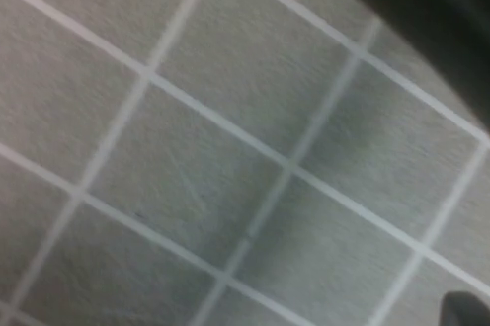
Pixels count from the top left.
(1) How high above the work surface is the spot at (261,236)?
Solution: 0.000m.
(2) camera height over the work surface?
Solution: 0.184m.
